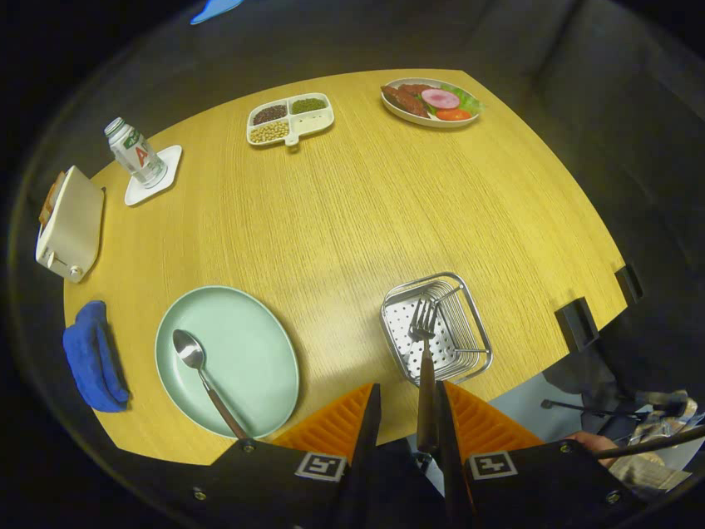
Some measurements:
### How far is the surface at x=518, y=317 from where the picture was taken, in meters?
0.298 m from the camera.

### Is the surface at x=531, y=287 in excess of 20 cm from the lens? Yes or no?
Yes.

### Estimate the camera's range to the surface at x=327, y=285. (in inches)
It's 12.8 in away.

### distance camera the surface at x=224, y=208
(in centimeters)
Around 36.7 cm.

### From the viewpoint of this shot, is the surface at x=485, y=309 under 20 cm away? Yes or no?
No.

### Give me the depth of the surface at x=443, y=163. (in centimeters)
It's 39.4 cm away.

